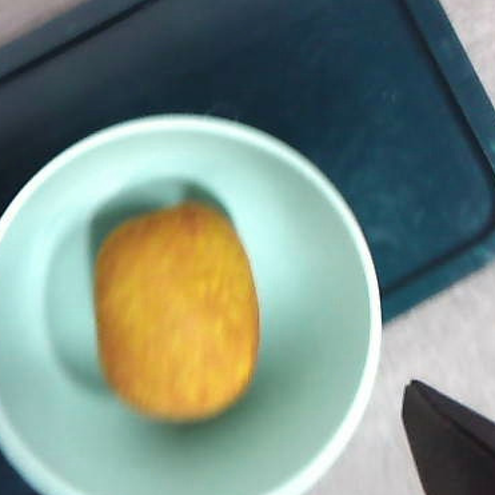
Query: If this image were projected onto a see-through screen, is the mint-teal bowl located at (332, 375) on the left or right for viewers on the projector's side? Answer in JSON.
Result: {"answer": "right"}
Query: After a vertical flip of this frame, where would the mint-teal bowl located at (332, 375) appear: left or right? Answer in JSON.
Result: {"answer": "right"}
